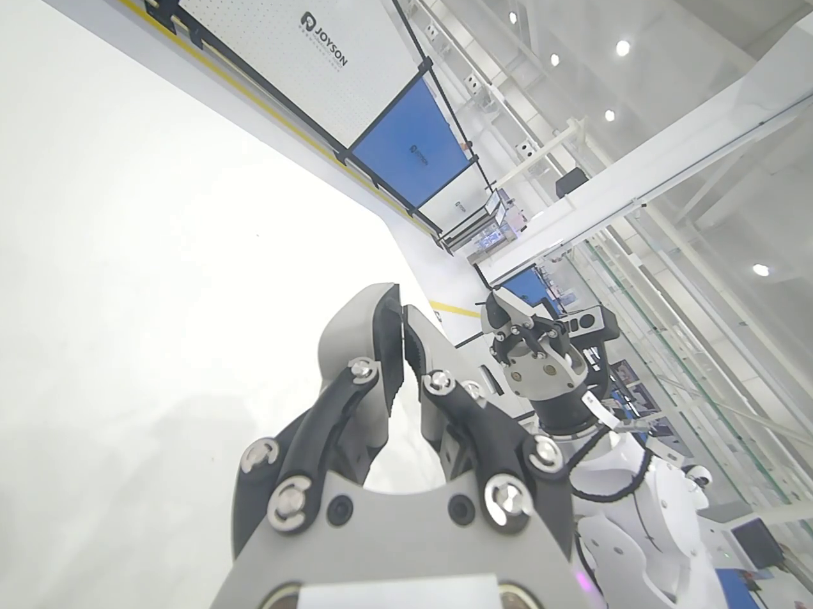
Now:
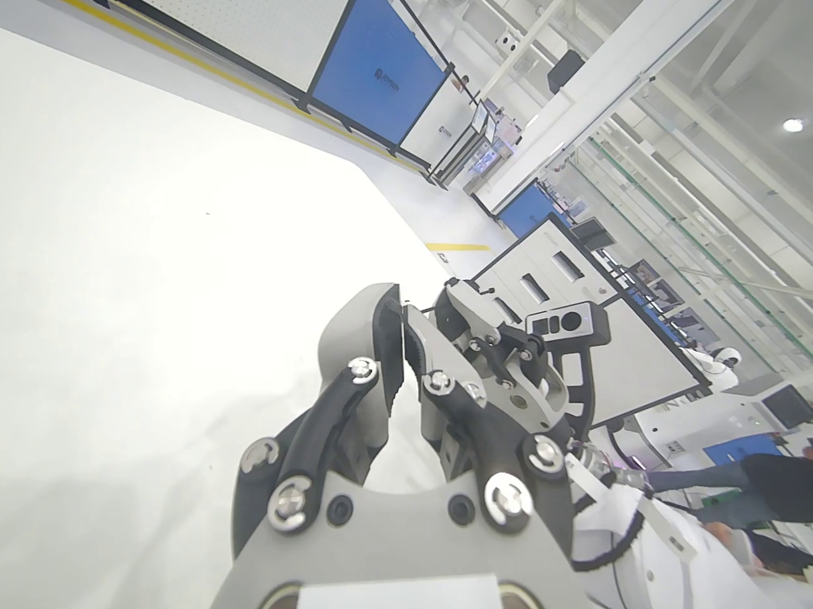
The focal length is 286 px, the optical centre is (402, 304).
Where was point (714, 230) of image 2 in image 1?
[691, 347]
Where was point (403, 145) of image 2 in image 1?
[421, 209]
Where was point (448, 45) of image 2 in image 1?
[475, 139]
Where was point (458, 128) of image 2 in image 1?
[472, 206]
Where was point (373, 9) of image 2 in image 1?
[420, 100]
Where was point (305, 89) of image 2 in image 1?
[347, 145]
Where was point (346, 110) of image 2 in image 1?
[378, 170]
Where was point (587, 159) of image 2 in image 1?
[581, 257]
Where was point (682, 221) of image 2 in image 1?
[663, 332]
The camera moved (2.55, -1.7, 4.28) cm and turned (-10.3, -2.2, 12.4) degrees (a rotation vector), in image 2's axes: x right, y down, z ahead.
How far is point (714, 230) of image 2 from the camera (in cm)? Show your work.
Same point in image 1: (691, 347)
Lens distortion: small
Without the rotation = (691, 347) rotated by (10.3, 2.2, -12.4) degrees = (714, 229)
Parallax in y = 229 - 230 = -1 px, too small to triangulate
Depth ≈ 396.1 cm
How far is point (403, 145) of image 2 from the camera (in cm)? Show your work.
Same point in image 1: (421, 209)
Lens distortion: small
Without the rotation = (421, 209) rotated by (10.3, 2.2, -12.4) degrees = (406, 144)
Parallax in x = 406 - 403 = 3 px, too small to triangulate
Depth ≈ 299.9 cm
